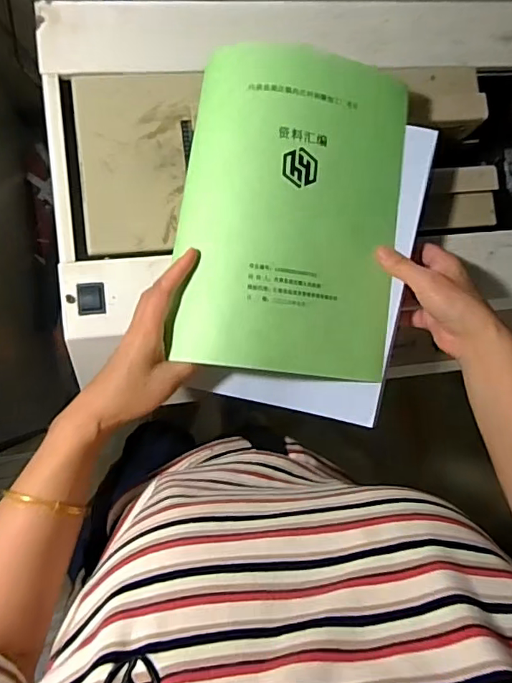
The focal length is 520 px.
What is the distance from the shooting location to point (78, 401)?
418mm

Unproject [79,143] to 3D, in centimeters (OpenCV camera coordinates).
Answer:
(-17.7, -19.7, 51.8)

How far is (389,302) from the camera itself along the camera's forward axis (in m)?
0.502

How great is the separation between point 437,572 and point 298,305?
0.261 meters

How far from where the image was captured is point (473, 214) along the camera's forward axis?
572 mm

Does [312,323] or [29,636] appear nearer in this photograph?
[29,636]

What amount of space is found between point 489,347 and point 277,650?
30.8cm

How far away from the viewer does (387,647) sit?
0.223 m

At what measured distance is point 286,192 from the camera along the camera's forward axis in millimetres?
462

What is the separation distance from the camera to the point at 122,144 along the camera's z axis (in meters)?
0.523

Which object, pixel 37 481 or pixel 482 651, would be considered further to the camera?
pixel 37 481

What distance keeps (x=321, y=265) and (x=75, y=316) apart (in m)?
0.242

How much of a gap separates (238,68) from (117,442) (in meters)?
1.008

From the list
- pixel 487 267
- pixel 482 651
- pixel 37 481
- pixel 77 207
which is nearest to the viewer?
pixel 482 651

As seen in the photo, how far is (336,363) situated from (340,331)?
0.030 m

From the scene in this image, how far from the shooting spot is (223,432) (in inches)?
53.82

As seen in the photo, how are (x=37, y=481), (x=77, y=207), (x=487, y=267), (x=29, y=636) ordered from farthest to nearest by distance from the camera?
(x=487, y=267) → (x=77, y=207) → (x=37, y=481) → (x=29, y=636)

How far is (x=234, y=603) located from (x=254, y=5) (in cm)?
58.1

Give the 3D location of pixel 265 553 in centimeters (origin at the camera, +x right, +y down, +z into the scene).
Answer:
(0.5, 11.2, 27.5)

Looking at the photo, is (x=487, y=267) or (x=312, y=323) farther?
(x=487, y=267)

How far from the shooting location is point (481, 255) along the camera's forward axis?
57.5 cm

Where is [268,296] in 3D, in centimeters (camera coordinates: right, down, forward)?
(1.1, -3.9, 45.4)

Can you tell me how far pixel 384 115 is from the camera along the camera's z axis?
0.499 m
